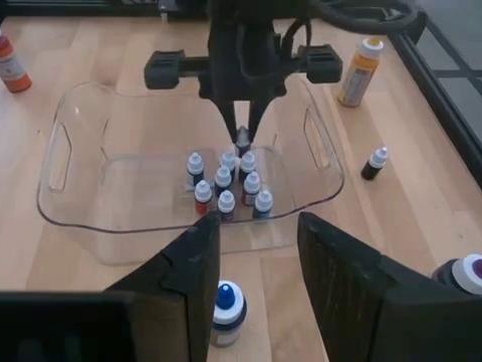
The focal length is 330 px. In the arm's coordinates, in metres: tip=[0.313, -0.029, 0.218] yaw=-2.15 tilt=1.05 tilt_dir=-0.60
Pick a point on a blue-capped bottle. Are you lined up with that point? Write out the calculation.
Blue-capped bottle: pixel (226, 311)
Where the gripper would land if it went straight down: below the image
Offset right in the image: about -0.006 m
Offset up in the image: about 0.021 m
Image right, in the arm's axes = (cos(yaw), sin(yaw)) = (cos(-2.15), sin(-2.15)) = (-0.547, -0.837)
Image up, in the arm's axes = (-sin(yaw), cos(yaw)) = (0.837, -0.547)
Move = offset right * image right + offset up * image up = -0.006 * (-0.547, -0.837) + 0.021 * (0.837, -0.547) = (0.021, -0.006) m
New position = tip + move = (0.313, -0.029) + (0.021, -0.006) = (0.334, -0.035) m
Distance to move = sqrt(0.021^2 + (-0.006)^2) = 0.022 m
Lined up (within 0.02 m)? 0.022 >= 0.02, so no
